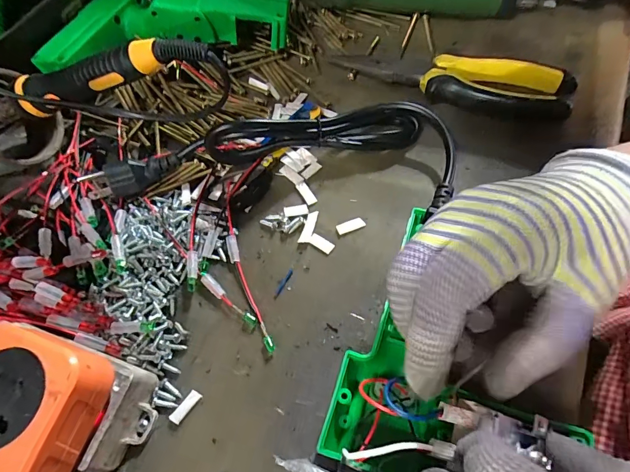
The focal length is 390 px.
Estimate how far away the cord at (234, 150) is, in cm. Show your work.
Edge pixels: (78, 180), (445, 203)
Real span parallel to the image plane ≈ 26.4 cm
Apparent span = √((445 − 78)² + (203 − 180)²) = 368 px
Depth = focal length × real span ÷ apparent span = 390 × 26.4 ÷ 368 = 28.0 cm
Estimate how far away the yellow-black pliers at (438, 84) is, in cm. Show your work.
Edge pixels: (330, 62), (574, 77)
Real span parallel to the image plane ≈ 19.2 cm
Apparent span = √((574 − 330)² + (77 − 62)²) = 244 px
Depth = focal length × real span ÷ apparent span = 390 × 19.2 ÷ 244 = 30.7 cm
